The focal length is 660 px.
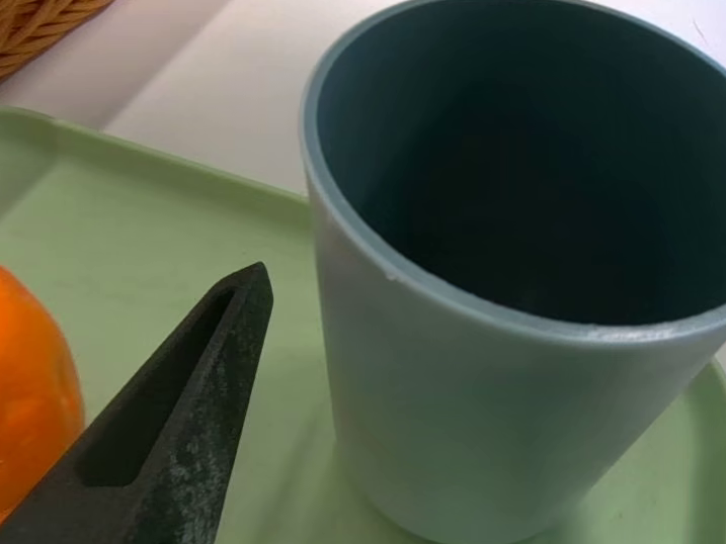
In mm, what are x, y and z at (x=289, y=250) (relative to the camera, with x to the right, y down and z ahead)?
(-22, -7, 214)

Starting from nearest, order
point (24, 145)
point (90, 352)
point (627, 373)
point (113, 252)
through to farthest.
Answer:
1. point (627, 373)
2. point (90, 352)
3. point (113, 252)
4. point (24, 145)

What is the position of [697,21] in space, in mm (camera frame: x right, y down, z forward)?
(168, -127, 313)

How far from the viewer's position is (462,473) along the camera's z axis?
10.9 cm

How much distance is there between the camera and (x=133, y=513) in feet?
0.241

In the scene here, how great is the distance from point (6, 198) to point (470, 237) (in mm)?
156

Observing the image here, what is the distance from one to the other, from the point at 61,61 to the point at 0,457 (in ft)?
0.663

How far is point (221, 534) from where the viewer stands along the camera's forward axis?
158 millimetres

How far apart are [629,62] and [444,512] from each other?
9.2cm

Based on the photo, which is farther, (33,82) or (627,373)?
(33,82)

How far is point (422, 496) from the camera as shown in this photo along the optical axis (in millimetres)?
126

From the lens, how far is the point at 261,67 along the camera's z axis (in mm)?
278

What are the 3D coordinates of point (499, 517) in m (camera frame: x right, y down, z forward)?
(0.027, 0.049, 0.125)

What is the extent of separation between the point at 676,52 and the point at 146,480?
0.102 m

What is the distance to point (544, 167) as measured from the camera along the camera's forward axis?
0.136 metres

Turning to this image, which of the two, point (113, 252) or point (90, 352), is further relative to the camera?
point (113, 252)

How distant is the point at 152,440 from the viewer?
0.087 metres

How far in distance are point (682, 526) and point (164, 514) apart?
0.449 ft

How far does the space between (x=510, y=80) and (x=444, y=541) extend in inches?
3.98

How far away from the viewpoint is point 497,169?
0.139m

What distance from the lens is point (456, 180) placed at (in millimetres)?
141

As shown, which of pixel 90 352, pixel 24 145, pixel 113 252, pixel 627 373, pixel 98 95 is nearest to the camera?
pixel 627 373

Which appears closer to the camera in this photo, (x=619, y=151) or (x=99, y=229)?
(x=619, y=151)
